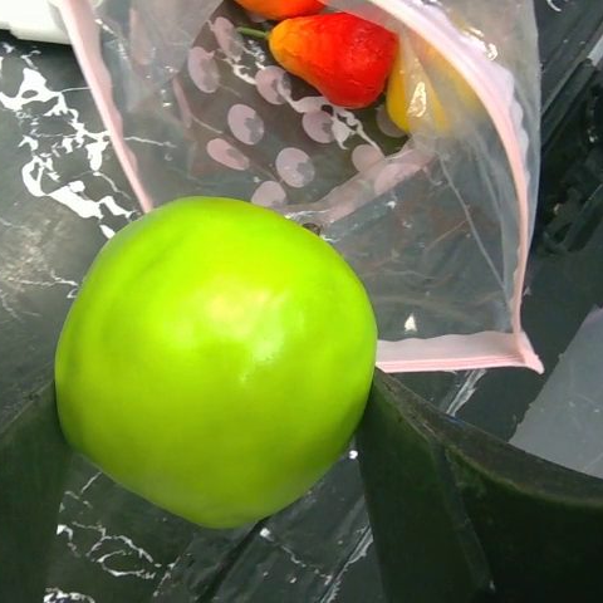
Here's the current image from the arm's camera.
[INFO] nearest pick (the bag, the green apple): the green apple
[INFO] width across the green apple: 6.9 centimetres
